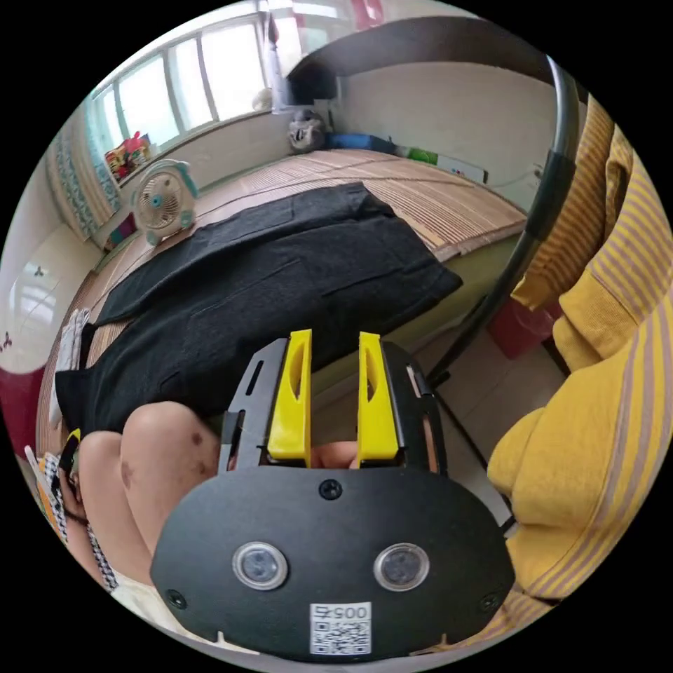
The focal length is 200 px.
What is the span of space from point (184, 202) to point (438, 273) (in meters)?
0.986

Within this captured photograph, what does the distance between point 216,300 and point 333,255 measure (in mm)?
243

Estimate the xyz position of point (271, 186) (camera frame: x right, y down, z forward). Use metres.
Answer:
(-0.307, -0.711, 0.717)

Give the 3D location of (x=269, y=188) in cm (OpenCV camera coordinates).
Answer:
(-30.3, -66.8, 69.1)

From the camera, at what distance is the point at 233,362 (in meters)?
0.282

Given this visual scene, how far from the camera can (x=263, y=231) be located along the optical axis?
0.400 m

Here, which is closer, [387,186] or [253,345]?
[253,345]

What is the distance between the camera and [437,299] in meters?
0.293

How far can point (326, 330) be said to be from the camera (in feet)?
0.962

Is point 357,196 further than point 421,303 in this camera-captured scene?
Yes

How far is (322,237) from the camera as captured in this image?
1.227ft

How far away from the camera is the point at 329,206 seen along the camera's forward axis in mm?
446

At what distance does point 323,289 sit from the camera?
0.311 m

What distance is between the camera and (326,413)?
2.626ft

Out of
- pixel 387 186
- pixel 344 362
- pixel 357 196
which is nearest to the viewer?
pixel 344 362

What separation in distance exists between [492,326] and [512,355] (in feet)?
0.630

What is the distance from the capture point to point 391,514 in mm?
39

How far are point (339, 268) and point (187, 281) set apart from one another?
1.199ft

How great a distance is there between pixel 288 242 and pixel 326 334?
233 mm

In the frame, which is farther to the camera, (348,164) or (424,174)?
(348,164)

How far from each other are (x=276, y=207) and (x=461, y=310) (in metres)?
0.591

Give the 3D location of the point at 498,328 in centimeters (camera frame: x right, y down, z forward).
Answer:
(82.2, -6.1, 81.0)

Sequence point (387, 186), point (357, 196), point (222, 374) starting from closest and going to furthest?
point (222, 374) → point (357, 196) → point (387, 186)
